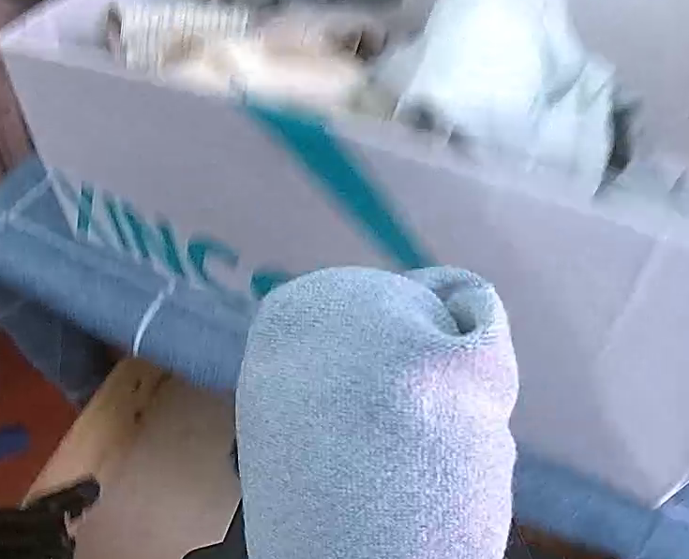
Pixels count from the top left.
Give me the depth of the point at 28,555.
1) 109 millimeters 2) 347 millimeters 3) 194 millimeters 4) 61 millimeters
3
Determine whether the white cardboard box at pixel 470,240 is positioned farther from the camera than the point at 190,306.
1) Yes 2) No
2
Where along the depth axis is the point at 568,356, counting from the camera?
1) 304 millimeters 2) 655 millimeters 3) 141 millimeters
3
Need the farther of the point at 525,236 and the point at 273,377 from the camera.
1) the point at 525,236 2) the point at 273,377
1
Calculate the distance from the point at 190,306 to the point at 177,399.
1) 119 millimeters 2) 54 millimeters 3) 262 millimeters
3
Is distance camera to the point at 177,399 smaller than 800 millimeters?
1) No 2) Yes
2
